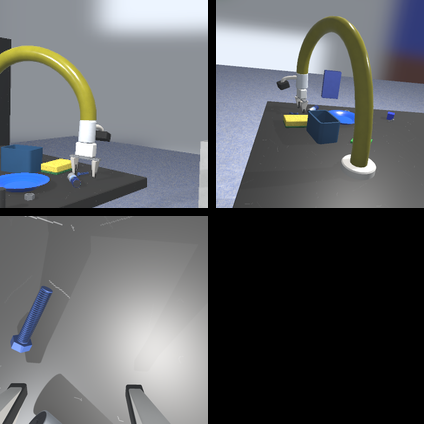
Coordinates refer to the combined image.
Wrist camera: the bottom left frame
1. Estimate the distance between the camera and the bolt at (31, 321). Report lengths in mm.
98
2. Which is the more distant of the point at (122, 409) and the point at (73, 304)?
point at (122, 409)
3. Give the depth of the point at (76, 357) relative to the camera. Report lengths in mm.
113
